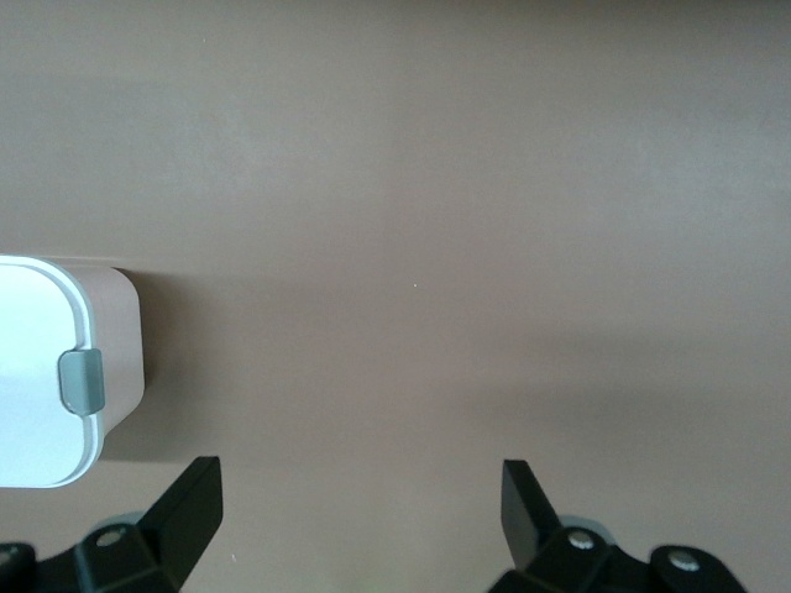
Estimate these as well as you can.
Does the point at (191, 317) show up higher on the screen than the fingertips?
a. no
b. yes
b. yes
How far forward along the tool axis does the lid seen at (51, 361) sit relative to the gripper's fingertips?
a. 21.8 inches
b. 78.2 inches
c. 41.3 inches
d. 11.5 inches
d. 11.5 inches
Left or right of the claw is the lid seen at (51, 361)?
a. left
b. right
a. left
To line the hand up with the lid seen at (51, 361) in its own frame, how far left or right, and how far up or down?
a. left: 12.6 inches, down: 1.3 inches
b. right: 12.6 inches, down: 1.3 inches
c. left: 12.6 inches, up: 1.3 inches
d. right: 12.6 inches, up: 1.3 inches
a. left: 12.6 inches, down: 1.3 inches
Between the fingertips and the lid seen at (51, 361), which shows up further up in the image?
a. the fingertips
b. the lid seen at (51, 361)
b. the lid seen at (51, 361)
